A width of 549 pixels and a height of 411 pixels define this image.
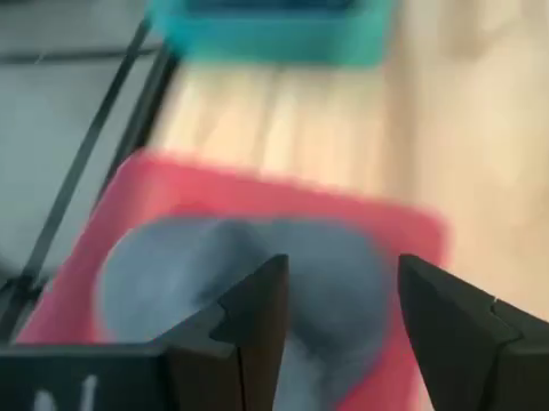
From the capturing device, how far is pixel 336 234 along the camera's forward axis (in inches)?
10.39

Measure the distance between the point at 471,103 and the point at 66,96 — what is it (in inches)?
78.87

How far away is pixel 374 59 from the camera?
37.2cm

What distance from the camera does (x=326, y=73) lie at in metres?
0.39

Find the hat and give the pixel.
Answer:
[229,274]

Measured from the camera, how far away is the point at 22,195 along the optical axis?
5.433 ft

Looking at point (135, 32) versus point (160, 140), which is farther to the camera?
point (135, 32)

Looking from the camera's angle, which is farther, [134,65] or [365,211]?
[134,65]

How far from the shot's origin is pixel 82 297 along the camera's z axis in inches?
11.72

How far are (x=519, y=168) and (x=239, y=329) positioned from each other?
30.7 cm

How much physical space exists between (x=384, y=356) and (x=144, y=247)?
0.18 metres

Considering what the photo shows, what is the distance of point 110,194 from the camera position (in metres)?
0.30

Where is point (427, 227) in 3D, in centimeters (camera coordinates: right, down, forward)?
(9.9, 1.4, 23.1)

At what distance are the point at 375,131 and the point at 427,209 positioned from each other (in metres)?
0.09

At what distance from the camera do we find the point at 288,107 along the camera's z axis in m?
0.38

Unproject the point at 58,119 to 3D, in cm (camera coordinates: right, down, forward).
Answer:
(-99.7, -40.2, 182.6)

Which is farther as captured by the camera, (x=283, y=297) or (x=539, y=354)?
(x=283, y=297)

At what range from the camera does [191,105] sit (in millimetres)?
417
